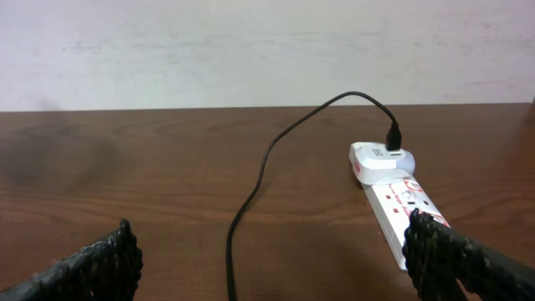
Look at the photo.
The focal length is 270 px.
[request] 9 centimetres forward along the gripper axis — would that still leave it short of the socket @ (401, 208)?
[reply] yes
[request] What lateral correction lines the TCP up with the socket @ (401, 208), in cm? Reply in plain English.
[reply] My estimate is 15.0 centimetres right.
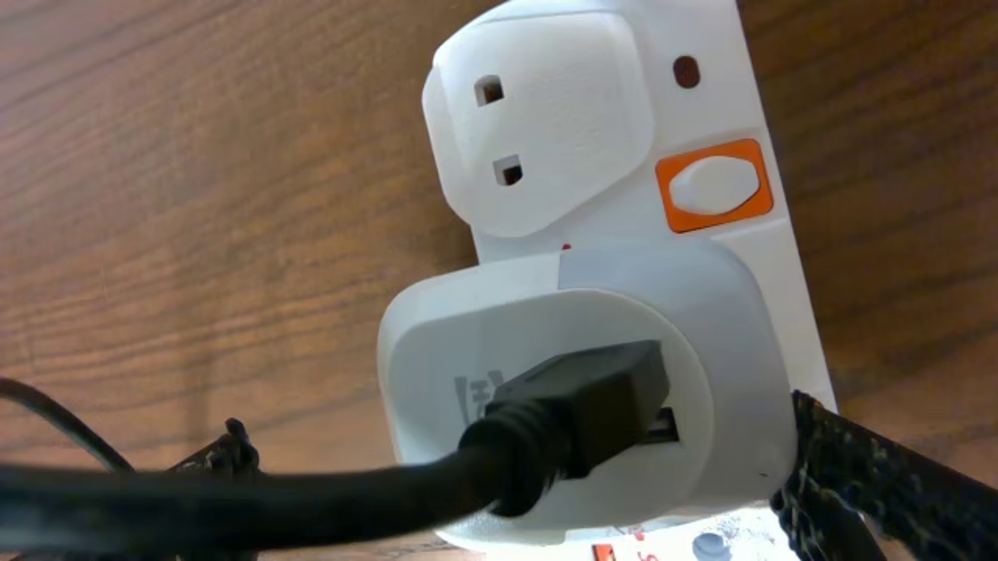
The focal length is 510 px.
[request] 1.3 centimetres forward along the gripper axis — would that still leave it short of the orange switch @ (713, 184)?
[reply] yes
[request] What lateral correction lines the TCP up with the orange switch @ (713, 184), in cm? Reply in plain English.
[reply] My estimate is 4.3 centimetres right.
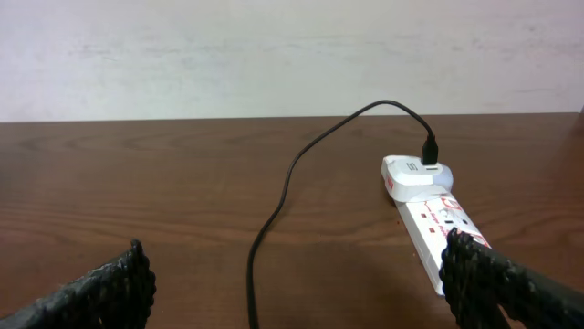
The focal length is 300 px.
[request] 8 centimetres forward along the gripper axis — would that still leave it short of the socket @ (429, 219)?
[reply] yes
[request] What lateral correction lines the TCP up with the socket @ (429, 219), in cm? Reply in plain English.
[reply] My estimate is 14.6 centimetres right.
